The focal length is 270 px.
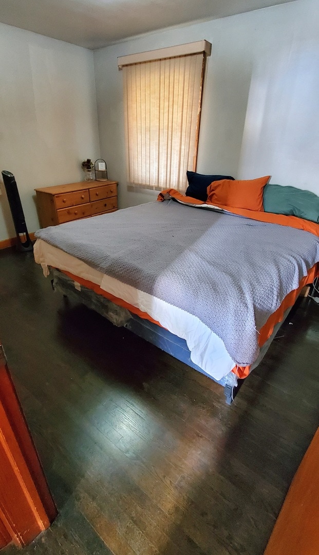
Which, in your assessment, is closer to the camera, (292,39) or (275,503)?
(275,503)

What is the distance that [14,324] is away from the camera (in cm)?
204

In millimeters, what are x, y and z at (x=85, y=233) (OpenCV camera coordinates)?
(-529, -312, 1924)

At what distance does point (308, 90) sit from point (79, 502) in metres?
3.15

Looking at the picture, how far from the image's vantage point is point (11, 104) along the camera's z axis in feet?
9.68

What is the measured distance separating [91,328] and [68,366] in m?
0.38

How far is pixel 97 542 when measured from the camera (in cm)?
95

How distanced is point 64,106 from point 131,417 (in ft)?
12.0

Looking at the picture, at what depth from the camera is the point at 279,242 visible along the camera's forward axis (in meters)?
1.88

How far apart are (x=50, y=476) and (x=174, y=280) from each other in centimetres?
100

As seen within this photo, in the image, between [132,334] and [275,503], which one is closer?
[275,503]

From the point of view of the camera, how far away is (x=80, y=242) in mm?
1765

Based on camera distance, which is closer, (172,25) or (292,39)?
(292,39)

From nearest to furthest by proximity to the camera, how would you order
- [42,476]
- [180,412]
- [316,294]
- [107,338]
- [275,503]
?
[42,476] → [275,503] → [180,412] → [107,338] → [316,294]

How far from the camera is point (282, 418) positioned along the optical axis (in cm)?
140

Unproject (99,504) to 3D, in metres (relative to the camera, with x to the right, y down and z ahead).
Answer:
(-0.23, 0.88, 1.05)

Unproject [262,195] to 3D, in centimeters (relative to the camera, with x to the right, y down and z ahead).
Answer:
(96, -77, 253)

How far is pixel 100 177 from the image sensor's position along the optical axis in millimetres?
4055

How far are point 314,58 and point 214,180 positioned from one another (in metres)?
1.20

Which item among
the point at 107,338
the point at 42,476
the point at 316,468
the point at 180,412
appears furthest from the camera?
the point at 107,338

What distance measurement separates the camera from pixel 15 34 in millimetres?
2773

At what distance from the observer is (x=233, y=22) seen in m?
2.46

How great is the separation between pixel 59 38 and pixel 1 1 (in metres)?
0.97
